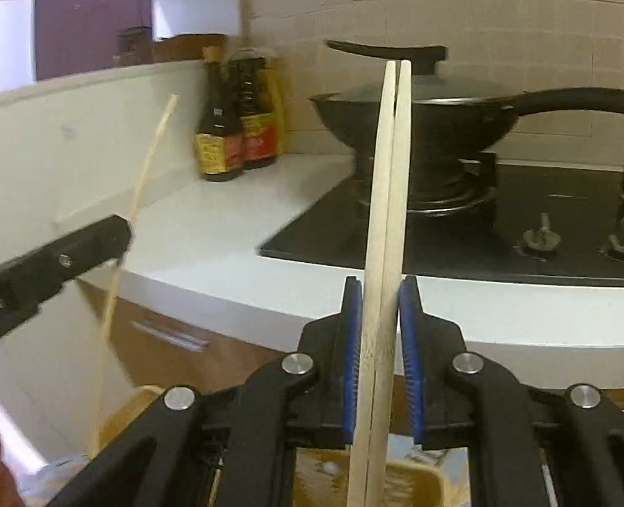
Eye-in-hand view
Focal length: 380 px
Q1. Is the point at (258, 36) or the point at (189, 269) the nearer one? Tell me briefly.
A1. The point at (189, 269), by the look of it.

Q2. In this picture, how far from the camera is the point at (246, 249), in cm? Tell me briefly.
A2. The camera is 46.3 centimeters from the point at (246, 249).

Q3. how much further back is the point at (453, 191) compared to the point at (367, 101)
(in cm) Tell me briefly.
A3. About 10.2 centimeters.

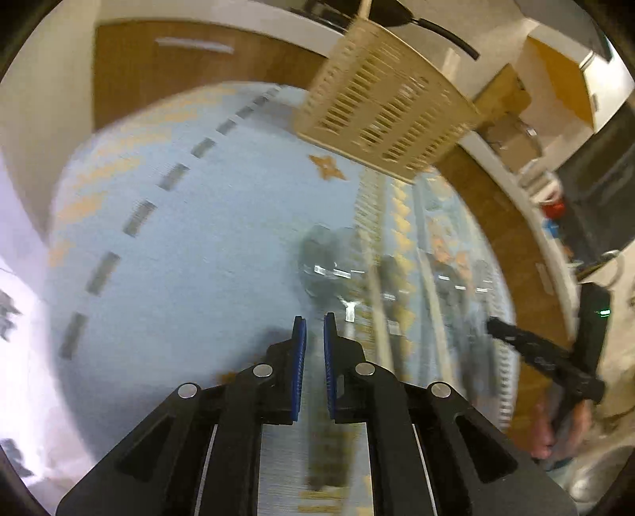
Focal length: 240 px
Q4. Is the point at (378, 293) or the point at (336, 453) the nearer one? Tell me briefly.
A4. The point at (336, 453), by the look of it.

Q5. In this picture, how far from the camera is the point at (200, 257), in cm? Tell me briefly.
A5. The camera is 13.1 centimeters from the point at (200, 257).

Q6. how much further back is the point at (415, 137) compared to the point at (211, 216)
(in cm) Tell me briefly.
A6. About 9.3 centimeters.

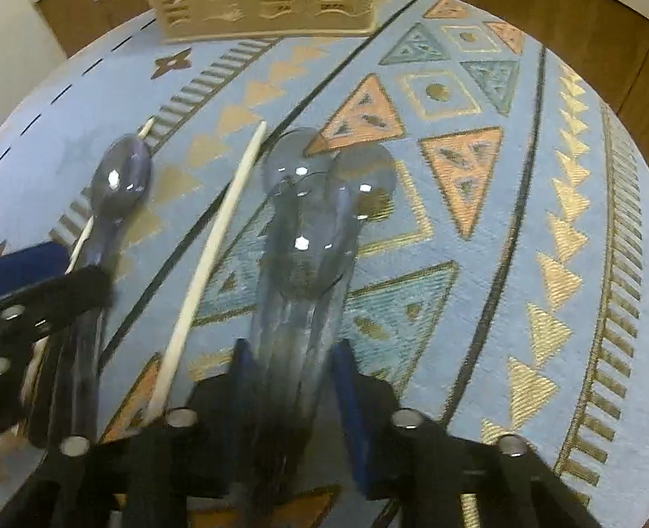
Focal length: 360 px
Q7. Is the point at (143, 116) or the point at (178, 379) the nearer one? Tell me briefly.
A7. The point at (178, 379), by the look of it.

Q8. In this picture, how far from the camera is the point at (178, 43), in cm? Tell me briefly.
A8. The camera is 24.3 centimeters from the point at (178, 43).

